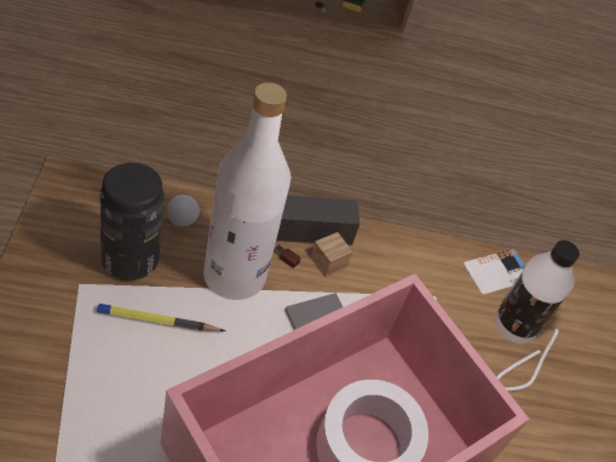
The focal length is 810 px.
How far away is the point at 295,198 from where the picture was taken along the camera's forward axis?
103.8 centimetres

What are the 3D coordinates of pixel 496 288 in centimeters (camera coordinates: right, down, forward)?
(25.1, 7.7, 106.6)

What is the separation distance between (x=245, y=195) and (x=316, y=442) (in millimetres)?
279

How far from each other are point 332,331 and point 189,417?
0.603 feet

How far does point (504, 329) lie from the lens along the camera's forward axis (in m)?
1.014

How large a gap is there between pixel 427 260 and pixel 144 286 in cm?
36.4

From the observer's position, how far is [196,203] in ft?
3.362

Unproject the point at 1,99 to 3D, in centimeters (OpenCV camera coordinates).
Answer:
(-72.6, -31.4, 200.9)

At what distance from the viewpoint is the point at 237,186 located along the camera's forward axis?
0.837m

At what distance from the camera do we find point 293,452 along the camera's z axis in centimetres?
87.6

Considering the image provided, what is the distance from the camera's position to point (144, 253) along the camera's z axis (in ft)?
3.083

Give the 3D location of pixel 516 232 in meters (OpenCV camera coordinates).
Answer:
(0.534, 0.005, 2.044)

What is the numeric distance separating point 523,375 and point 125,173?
1.738 feet

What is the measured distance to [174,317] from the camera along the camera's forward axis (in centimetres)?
94.5

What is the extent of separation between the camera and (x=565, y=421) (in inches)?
37.80

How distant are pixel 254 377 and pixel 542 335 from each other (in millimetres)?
405

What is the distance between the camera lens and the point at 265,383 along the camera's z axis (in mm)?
873
